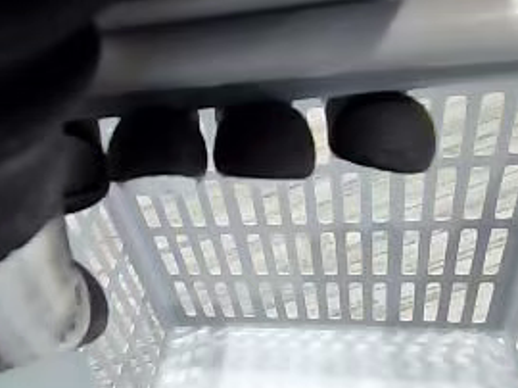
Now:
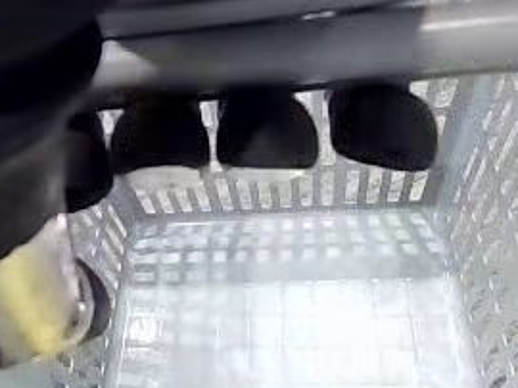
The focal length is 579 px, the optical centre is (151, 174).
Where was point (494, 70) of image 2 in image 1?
on the gripper
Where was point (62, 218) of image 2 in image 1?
on the gripper
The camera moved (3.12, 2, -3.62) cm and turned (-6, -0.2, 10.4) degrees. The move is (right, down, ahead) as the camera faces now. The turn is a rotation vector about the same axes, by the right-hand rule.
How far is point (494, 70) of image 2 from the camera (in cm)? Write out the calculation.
Match in image 1: it moves with the camera, so can't triangulate
Estimated depth ≈ 7.9 cm
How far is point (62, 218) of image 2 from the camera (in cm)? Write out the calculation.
Match in image 1: it moves with the camera, so can't triangulate
Estimated depth ≈ 8.2 cm
